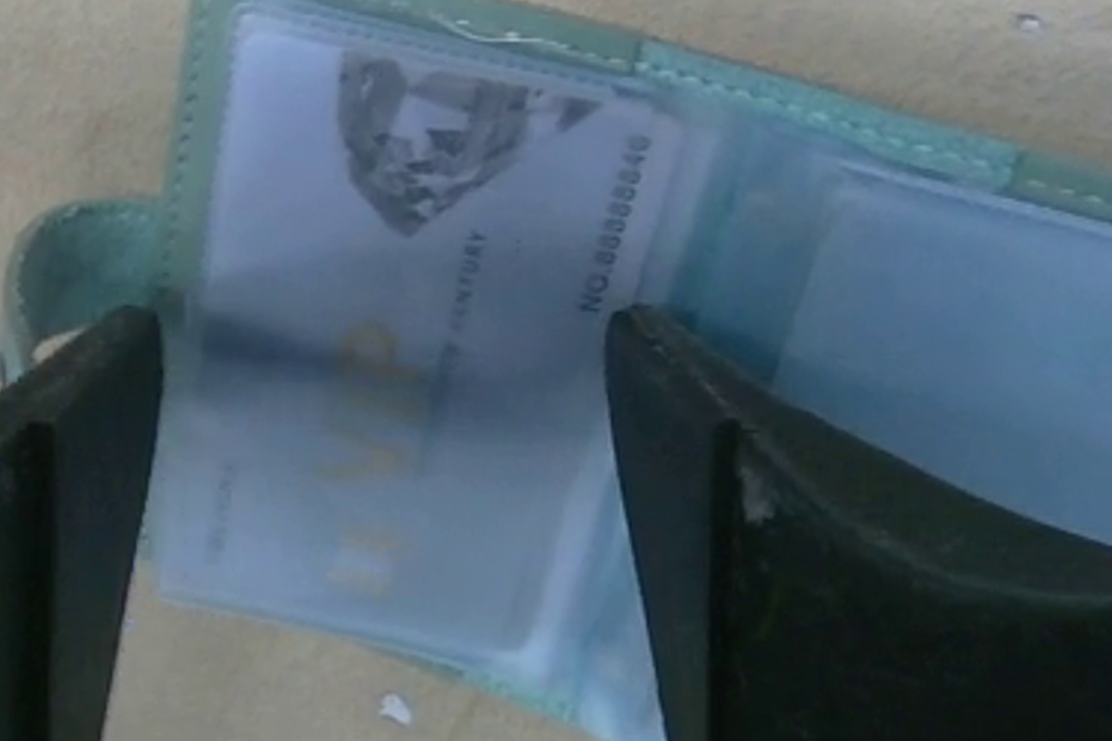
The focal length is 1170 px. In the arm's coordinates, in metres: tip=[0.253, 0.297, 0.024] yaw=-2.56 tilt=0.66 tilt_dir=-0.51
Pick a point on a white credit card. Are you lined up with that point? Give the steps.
White credit card: pixel (384, 472)
Spot straight below the gripper: (393, 321)
Error right in the image ~ -0.002 m
Error up in the image ~ -0.024 m
Image right, in the arm's axes = (cos(yaw), sin(yaw)) = (cos(-2.56), sin(-2.56)) = (-0.836, -0.549)
Image up, in the arm's axes = (-sin(yaw), cos(yaw)) = (0.549, -0.836)
Move = error right * image right + error up * image up = -0.002 * (-0.836, -0.549) + (-0.024) * (0.549, -0.836) = (-0.012, 0.021) m
New position = tip + move = (0.253, 0.297) + (-0.012, 0.021) = (0.241, 0.318) m
Distance to move = sqrt((-0.012)**2 + 0.021**2) = 0.024 m
Lined up (within 0.02 m)? 0.024 >= 0.02, so no
